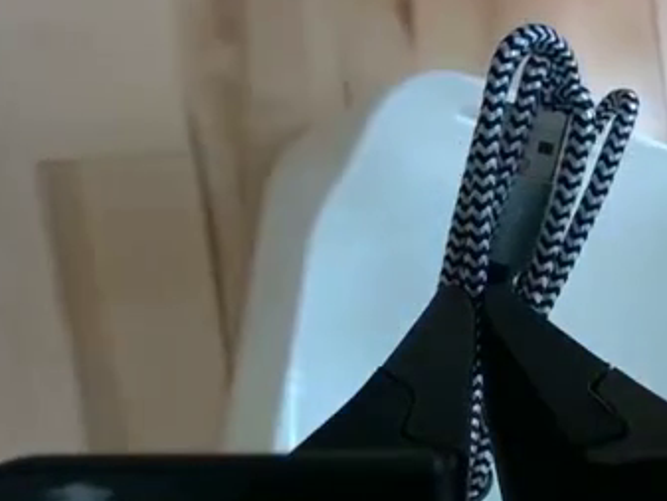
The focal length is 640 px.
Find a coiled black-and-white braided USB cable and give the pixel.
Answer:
(533, 157)

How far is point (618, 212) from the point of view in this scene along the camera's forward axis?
0.23 m

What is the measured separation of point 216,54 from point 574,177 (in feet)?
0.46

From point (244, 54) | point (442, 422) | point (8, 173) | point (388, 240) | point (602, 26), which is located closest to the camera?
point (442, 422)

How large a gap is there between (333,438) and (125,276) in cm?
15.8

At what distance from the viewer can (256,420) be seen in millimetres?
190

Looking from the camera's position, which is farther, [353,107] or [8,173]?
[353,107]

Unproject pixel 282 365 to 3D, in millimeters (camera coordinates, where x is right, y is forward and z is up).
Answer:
(-12, 170, -29)

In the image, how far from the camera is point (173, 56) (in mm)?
205

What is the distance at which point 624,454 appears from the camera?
0.178 feet

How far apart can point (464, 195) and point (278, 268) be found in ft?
0.30

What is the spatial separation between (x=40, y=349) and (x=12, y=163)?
5.3 centimetres

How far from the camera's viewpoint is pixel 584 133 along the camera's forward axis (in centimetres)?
10.4

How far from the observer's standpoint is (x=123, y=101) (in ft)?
0.66

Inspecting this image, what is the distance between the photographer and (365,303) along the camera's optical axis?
0.775ft

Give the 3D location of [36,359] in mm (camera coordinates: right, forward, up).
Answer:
(-83, 200, -31)

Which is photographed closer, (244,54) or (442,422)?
(442,422)

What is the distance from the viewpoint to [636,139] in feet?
0.59
